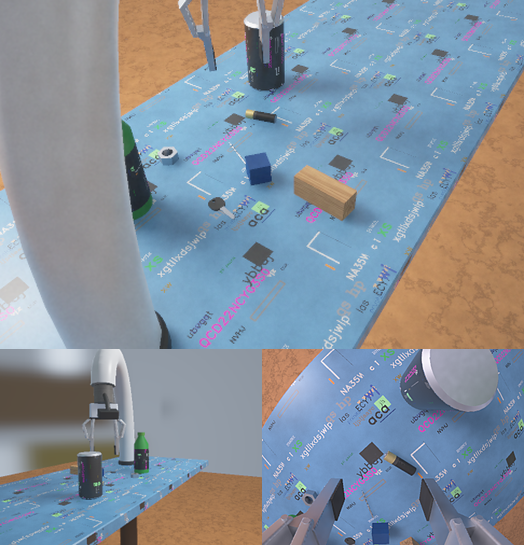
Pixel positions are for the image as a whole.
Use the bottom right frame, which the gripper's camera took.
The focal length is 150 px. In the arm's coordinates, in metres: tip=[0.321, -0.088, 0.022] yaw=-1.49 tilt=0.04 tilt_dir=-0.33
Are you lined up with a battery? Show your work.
Battery: at (400, 463)
Spot straight below the gripper: (381, 456)
Offset right in the picture ≈ 0.027 m
Offset up in the picture ≈ -0.006 m
Picture right, in the arm's axes = (cos(yaw), sin(yaw)) = (cos(-1.49), sin(-1.49)) = (0.081, -0.997)
Picture up, in the arm's axes = (-sin(yaw), cos(yaw)) = (0.997, 0.081)
Move = offset right · picture right + offset up · picture up = 0.027 · (0.081, -0.997) + (-0.006) · (0.997, 0.081) = (-0.004, -0.027) m
Goal = tip + move = (0.321, -0.088) + (-0.004, -0.027) = (0.317, -0.115) m
Length of the move = √((-0.004)² + (-0.027)²) = 0.027 m
Lined up (within 0.02 m)? 0.027 ≥ 0.02, so no
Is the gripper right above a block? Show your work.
Block: at (380, 533)
Spot straight below the gripper: (381, 456)
Offset right in the picture ≈ -0.002 m
Offset up in the picture ≈ -0.127 m
Picture right, in the arm's axes = (cos(yaw), sin(yaw)) = (cos(-1.49), sin(-1.49)) = (0.081, -0.997)
Picture up, in the arm's axes = (-sin(yaw), cos(yaw)) = (0.997, 0.081)
Move = offset right · picture right + offset up · picture up = -0.002 · (0.081, -0.997) + (-0.127) · (0.997, 0.081) = (-0.127, -0.008) m
Goal = tip + move = (0.321, -0.088) + (-0.127, -0.008) = (0.194, -0.096) m
Length of the move = √((-0.127)² + (-0.008)²) = 0.127 m
Lined up (within 0.02 m)? 0.127 ≥ 0.02, so no
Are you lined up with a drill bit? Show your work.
Drill bit: at (367, 504)
Spot straight below the gripper: (381, 456)
Offset right in the picture ≈ -0.023 m
Offset up in the picture ≈ -0.084 m
Picture right, in the arm's axes = (cos(yaw), sin(yaw)) = (cos(-1.49), sin(-1.49)) = (0.081, -0.997)
Picture up, in the arm's axes = (-sin(yaw), cos(yaw)) = (0.997, 0.081)
Move = offset right · picture right + offset up · picture up = -0.023 · (0.081, -0.997) + (-0.084) · (0.997, 0.081) = (-0.086, 0.016) m
Goal = tip + move = (0.321, -0.088) + (-0.086, 0.016) = (0.235, -0.072) m
Length of the move = √((-0.086)² + 0.016²) = 0.087 m
Lined up (within 0.02 m)? 0.087 ≥ 0.02, so no
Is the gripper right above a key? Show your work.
Key: at (351, 542)
Spot straight below the gripper: (381, 456)
Offset right in the picture ≈ -0.061 m
Offset up in the picture ≈ -0.186 m
Picture right, in the arm's axes = (cos(yaw), sin(yaw)) = (cos(-1.49), sin(-1.49)) = (0.081, -0.997)
Picture up, in the arm's axes = (-sin(yaw), cos(yaw)) = (0.997, 0.081)
Move = offset right · picture right + offset up · picture up = -0.061 · (0.081, -0.997) + (-0.186) · (0.997, 0.081) = (-0.190, 0.046) m
Goal = tip + move = (0.321, -0.088) + (-0.190, 0.046) = (0.131, -0.042) m
Length of the move = √((-0.190)² + 0.046²) = 0.195 m
Lined up (within 0.02 m)? 0.195 ≥ 0.02, so no
